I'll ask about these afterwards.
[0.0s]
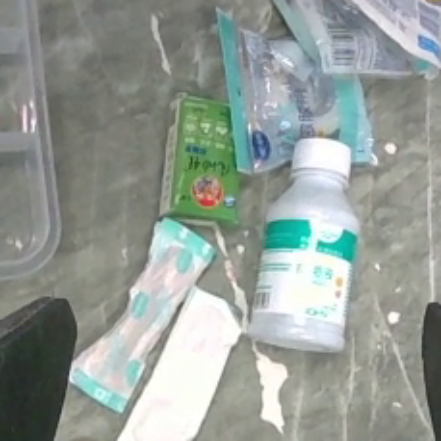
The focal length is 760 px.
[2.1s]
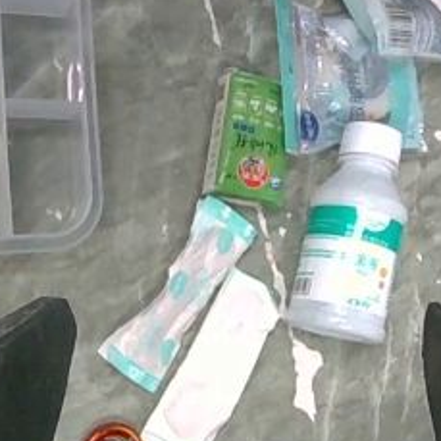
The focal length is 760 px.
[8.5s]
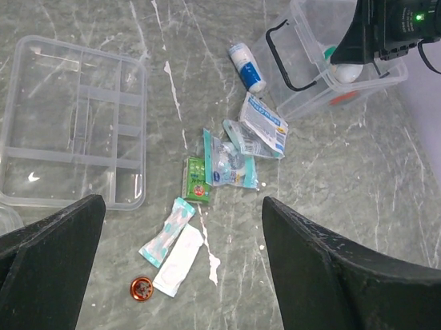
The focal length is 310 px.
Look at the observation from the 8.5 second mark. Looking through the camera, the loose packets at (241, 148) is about 44 cm away.
